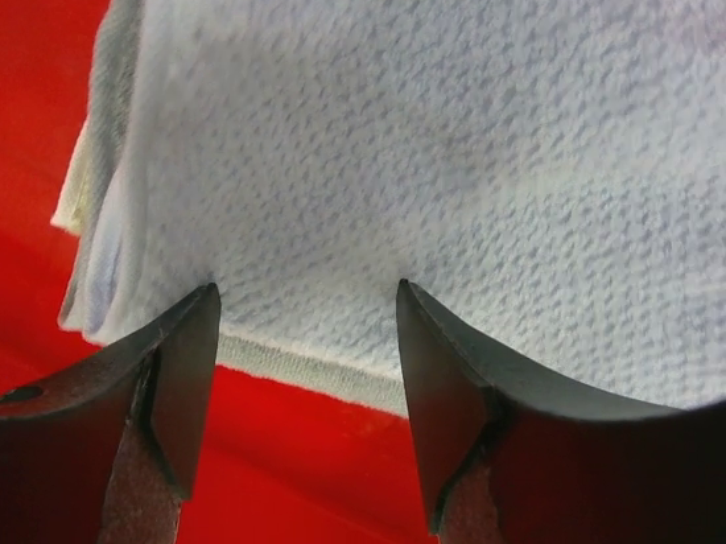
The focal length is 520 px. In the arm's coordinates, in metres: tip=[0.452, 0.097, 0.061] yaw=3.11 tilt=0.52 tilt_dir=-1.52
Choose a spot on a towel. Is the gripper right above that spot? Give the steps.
Towel: pixel (469, 106)
Going straight down, the gripper lands at: (306, 286)
Offset right in the image ≈ 0.043 m
Offset up in the image ≈ 0.052 m
Image right, in the arm's axes = (cos(yaw), sin(yaw)) = (cos(3.11), sin(3.11)) = (-1.000, 0.032)
Image up, in the arm's axes = (-sin(yaw), cos(yaw)) = (-0.032, -1.000)
Move = offset right × image right + offset up × image up = 0.043 × (-1.000, 0.032) + 0.052 × (-0.032, -1.000) = (-0.045, -0.051) m
Target = tip + move = (0.452, 0.097) + (-0.045, -0.051) = (0.407, 0.046) m
Length of the move = √((-0.045)² + (-0.051)²) = 0.068 m
Lined up (within 0.02 m)? 0.068 ≥ 0.02, so no
